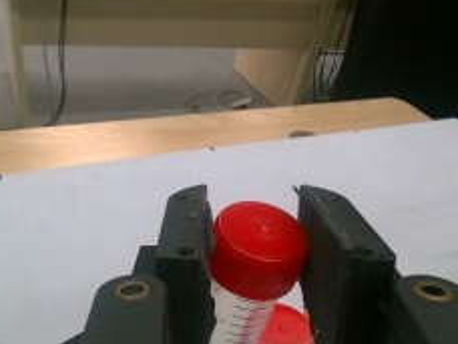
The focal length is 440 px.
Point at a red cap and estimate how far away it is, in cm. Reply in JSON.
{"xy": [258, 258], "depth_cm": 9.5}
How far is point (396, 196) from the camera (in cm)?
44.1
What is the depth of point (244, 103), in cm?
215.8
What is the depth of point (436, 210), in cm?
43.2
